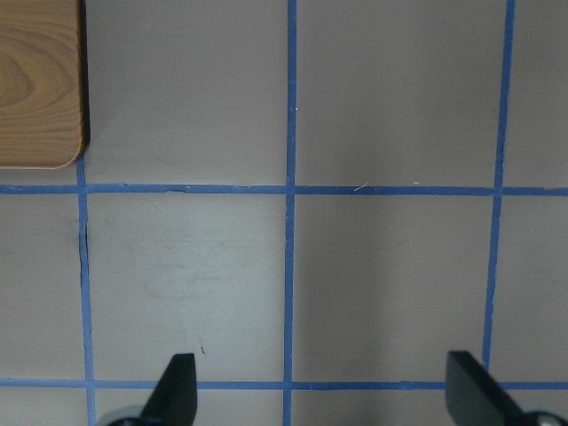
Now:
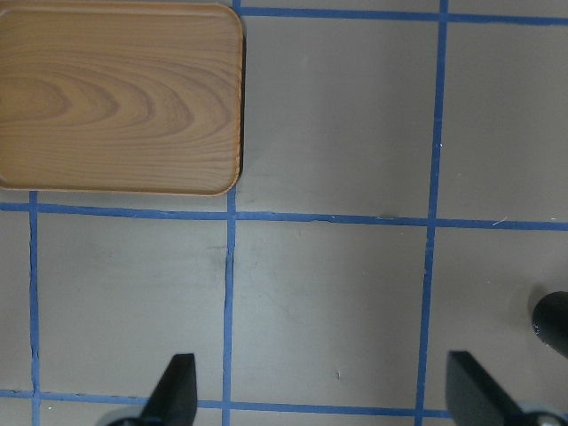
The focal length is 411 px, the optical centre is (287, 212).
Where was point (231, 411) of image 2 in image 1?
[95, 390]
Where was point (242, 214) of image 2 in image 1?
[93, 186]
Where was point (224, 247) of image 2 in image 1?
[76, 221]
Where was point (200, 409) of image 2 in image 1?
[63, 389]
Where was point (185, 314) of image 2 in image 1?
[41, 292]
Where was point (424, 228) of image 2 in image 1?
[283, 196]
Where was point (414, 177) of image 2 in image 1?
[269, 143]
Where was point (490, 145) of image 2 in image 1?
[347, 108]
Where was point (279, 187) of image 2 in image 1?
[129, 157]
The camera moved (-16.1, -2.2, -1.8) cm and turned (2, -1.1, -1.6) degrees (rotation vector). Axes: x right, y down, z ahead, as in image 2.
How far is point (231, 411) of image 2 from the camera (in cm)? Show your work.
In image 1: (95, 390)
Lens distortion: small
Without the rotation = (95, 390) rotated by (-2, 1.1, 1.6) degrees = (97, 400)
Disparity in x = 97 - 231 = -134 px
Pixels from centre = 97 - 287 = -190 px
Depth = (focal length * move right - pixels from centre * move ahead) / disparity = (411 * (-16.1) - (-190) * (-1.8)) / (-134) = (-6617.1 - 342) / (-134) = -6959.1 / (-134) = 51.9 cm
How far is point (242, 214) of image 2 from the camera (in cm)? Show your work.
In image 1: (93, 186)
Lens distortion: small
Without the rotation = (93, 186) rotated by (-2, 1.1, 1.6) degrees = (103, 195)
Disparity in x = 103 - 242 = -139 px
Pixels from centre = 103 - 287 = -184 px
Depth = (focal length * move right - pixels from centre * move ahead) / disparity = (411 * (-16.1) - (-184) * (-1.8)) / (-139) = (-6617.1 - 331.2) / (-139) = -6948.3 / (-139) = 50.0 cm
